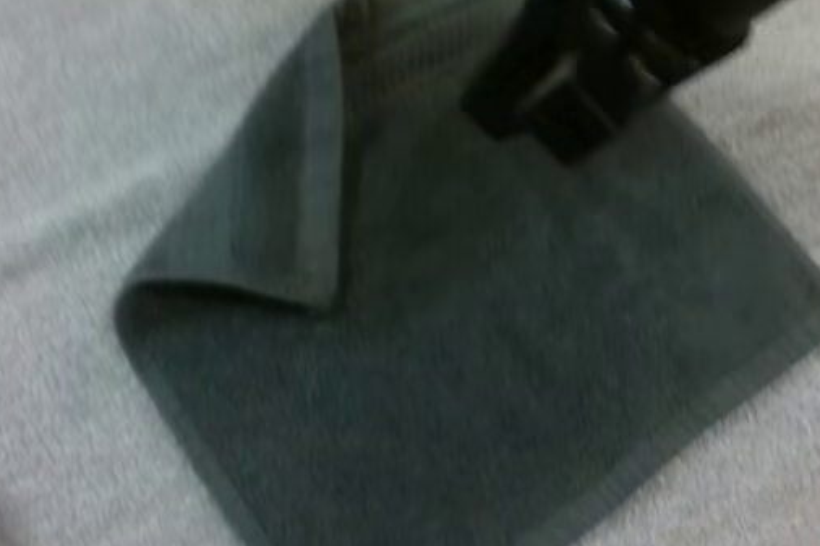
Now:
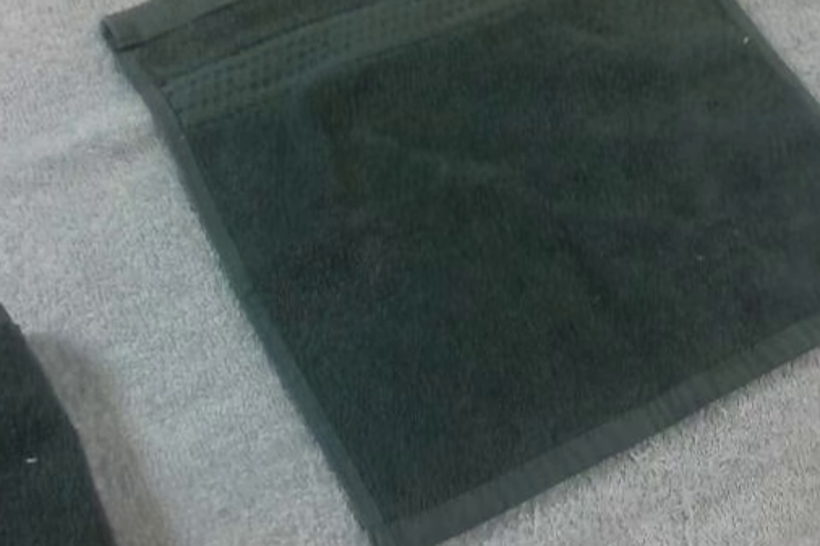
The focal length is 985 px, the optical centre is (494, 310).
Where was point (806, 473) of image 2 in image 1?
[748, 533]
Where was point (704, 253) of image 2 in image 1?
[626, 317]
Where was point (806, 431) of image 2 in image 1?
[744, 490]
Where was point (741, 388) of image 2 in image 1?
[677, 453]
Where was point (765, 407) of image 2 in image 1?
[701, 469]
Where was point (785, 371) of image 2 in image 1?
[716, 430]
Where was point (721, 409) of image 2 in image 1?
[660, 477]
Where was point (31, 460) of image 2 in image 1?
out of view
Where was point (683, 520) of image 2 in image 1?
out of view
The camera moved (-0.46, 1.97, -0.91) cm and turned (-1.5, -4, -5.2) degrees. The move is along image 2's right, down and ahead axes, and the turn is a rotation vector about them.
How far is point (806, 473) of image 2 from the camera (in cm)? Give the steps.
Match in image 1: (748, 533)
Lens distortion: small
Without the rotation = (748, 533) rotated by (1.5, 4, 5.2) degrees = (800, 536)
Shift in y = 536 - 473 = 63 px
Pixels from centre = 536 - 310 = 226 px
Depth = (focal length * move down - pixels from centre * move ahead) / shift = (985 * 1.97 - 226 * (-0.91)) / 63 = (1940.45 - (-205.66)) / 63 = 2146.11 / 63 = 34.1 cm
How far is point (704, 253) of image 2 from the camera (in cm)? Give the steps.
Match in image 1: (626, 317)
Lens distortion: small
Without the rotation = (626, 317) rotated by (1.5, 4, 5.2) degrees = (697, 306)
Shift in y = 306 - 253 = 53 px
Pixels from centre = 306 - 310 = -4 px
Depth = (focal length * move down - pixels from centre * move ahead) / shift = (985 * 1.97 - (-4) * (-0.91)) / 53 = (1940.45 - 3.64) / 53 = 1936.81 / 53 = 36.5 cm
